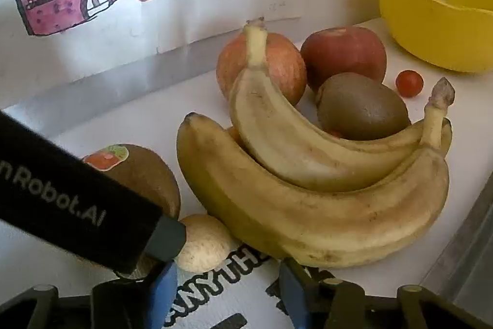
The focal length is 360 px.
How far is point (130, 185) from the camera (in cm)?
15.3
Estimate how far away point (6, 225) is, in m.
0.189
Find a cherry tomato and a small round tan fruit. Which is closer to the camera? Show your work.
Cherry tomato: pixel (408, 82), depth: about 27.8 cm
Small round tan fruit: pixel (211, 242), depth: about 16.3 cm
Compare the depths: 16.3 < 27.8
Closer: small round tan fruit
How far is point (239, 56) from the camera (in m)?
0.235
